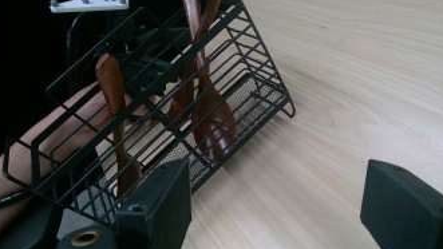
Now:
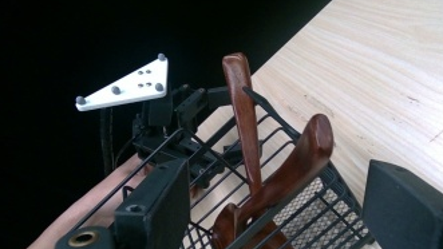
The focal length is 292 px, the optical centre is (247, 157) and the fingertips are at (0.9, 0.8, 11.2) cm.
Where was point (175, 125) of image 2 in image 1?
[136, 43]
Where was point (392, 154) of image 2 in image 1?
[307, 62]
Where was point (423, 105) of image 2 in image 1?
[329, 29]
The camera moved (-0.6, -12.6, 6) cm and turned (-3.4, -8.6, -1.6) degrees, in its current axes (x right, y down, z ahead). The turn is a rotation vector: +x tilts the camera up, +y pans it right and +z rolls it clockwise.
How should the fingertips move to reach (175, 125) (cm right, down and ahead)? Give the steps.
Same point in image 1: (136, 43)
Lens distortion: small
Corrected for the turn = (136, 43) rotated by (3.4, 8.6, 1.6) degrees = (185, 26)
Shift in y = 26 − 125 = -99 px
Pixels from centre = 26 − 157 = -131 px
Depth = (focal length × move down − pixels from centre × move ahead) ÷ shift = (292 × (-12.6) − (-131) × 6) ÷ (-99) = (-3679.2 − (-786)) ÷ (-99) = -2893.2 ÷ (-99) = 29.2 cm
Right of the camera = (x − centre x) × depth ÷ focal length = (175 − 247) × 29.2 ÷ 292 = -7.2 cm
Down from the camera = (y − centre y) × depth ÷ focal length = (125 − 157) × 29.2 ÷ 292 = -3.2 cm
From the fingertips = (right, down, depth) − fingertips = (-7.2, -3.2, 29.2) − (0.9, 0.8, 11.2) = (-8.1, -4.0, 18.0) cm
Between the fingers? no
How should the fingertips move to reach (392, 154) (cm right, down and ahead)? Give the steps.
Same point in image 1: (307, 62)
Lens distortion: small
Corrected for the turn = (307, 62) rotated by (3.4, 8.6, 1.6) degrees = (360, 40)
Shift in y = 40 − 154 = -114 px
Pixels from centre = 40 − 157 = -117 px
Depth = (focal length × move down − pixels from centre × move ahead) ÷ shift = (292 × (-12.6) − (-117) × 6) ÷ (-114) = (-3679.2 − (-702)) ÷ (-114) = -2977.2 ÷ (-114) = 26.1 cm
Right of the camera = (x − centre x) × depth ÷ focal length = (392 − 247) × 26.1 ÷ 292 = 13.0 cm
Down from the camera = (y − centre y) × depth ÷ focal length = (154 − 157) × 26.1 ÷ 292 = -0.3 cm
From the fingertips = (right, down, depth) − fingertips = (13.0, -0.3, 26.1) − (0.9, 0.8, 11.2) = (12.1, -1.1, 14.9) cm
Between the fingers? no
